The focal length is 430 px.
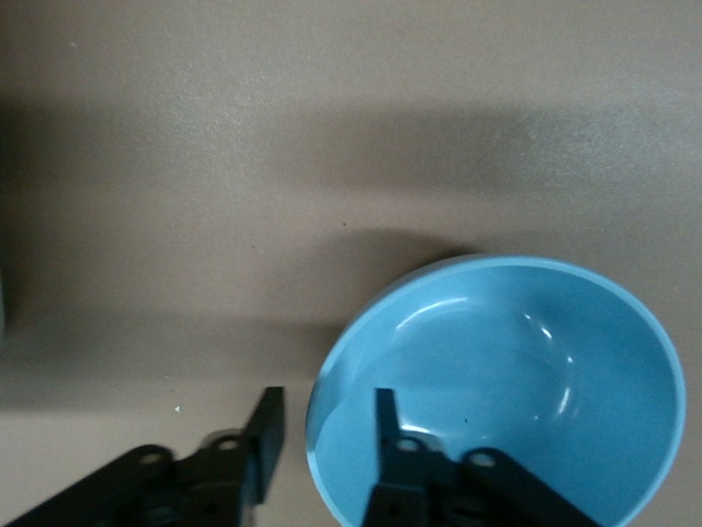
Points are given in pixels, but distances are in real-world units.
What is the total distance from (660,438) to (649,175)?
106 millimetres

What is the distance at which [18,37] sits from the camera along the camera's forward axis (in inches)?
6.19

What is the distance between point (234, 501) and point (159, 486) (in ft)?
0.097

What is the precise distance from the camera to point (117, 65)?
16.1 centimetres

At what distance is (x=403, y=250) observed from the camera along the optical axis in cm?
18.4

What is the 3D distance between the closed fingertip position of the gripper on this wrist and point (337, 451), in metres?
0.010

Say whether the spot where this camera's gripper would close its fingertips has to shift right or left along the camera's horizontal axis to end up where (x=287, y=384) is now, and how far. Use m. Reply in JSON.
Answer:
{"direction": "left", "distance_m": 0.021}

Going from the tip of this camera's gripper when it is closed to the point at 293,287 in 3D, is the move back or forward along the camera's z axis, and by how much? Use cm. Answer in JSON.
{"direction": "forward", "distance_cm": 2.4}

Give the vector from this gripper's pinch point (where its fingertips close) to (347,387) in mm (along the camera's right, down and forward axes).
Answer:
(7, -12, 14)

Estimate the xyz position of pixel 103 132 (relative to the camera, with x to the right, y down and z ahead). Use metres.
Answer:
(-0.100, -0.054, 0.167)

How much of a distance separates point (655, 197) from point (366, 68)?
0.438 ft

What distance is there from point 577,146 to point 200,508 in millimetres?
181

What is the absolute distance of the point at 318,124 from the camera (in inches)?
6.65

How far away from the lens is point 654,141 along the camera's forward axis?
0.570ft

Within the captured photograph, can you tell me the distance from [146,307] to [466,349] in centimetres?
14.4

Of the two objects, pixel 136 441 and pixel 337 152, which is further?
pixel 136 441

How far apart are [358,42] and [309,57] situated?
19mm

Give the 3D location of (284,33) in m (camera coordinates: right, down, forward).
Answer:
(-0.026, -0.088, 0.159)

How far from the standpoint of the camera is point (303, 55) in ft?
0.530

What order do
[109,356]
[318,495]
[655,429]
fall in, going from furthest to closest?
[318,495]
[109,356]
[655,429]

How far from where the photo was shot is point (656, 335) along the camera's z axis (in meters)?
0.148

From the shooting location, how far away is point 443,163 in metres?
0.174

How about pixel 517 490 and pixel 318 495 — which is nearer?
pixel 517 490

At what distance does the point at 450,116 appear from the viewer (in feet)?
0.555

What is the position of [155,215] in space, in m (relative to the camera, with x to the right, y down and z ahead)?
(-0.083, -0.022, 0.177)

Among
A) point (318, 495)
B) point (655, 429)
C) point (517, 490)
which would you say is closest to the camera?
point (517, 490)

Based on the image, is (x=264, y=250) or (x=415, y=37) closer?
(x=415, y=37)
